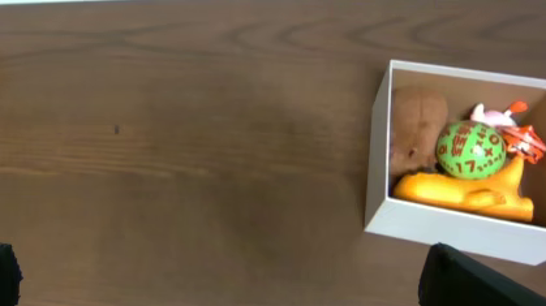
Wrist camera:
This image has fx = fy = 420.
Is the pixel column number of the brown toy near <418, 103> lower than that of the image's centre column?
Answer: no
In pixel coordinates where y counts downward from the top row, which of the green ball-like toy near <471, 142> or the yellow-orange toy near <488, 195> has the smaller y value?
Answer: the green ball-like toy
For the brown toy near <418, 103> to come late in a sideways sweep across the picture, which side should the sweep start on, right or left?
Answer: left
